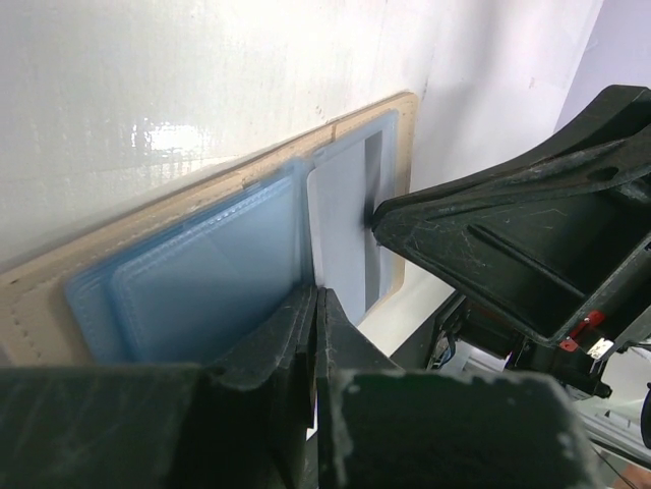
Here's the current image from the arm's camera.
Estimate the depth separation of the spot at (553,374) relative to the spot at (470,177).
[a] 69 mm
[b] 39 mm
[c] 122 mm
[d] 215 mm
Answer: d
Using depth, how far is the spot at (302,310) from the spot at (293,68)?
[a] 30 mm
[b] 14 mm
[c] 6 mm
[d] 66 mm
Answer: d
Length of the straight line joining the spot at (470,177) and the spot at (79,439)?
[a] 73 mm
[b] 159 mm
Answer: b
quick check: the spot at (541,468) or the spot at (302,310) closer to cam?
[a] the spot at (302,310)
[b] the spot at (541,468)
Answer: b
Find the distance between the spot at (628,467) and the camera.
[a] 1931 mm
[b] 1140 mm
[c] 397 mm
[d] 672 mm
Answer: d
I need the actual distance from the spot at (628,467) to the spot at (553,374), not the on-screen one.
[a] 2104 mm
[b] 486 mm
[c] 1291 mm
[d] 792 mm
Answer: b
please estimate depth for the spot at (79,439)
[a] 30 mm
[b] 52 mm
Answer: a
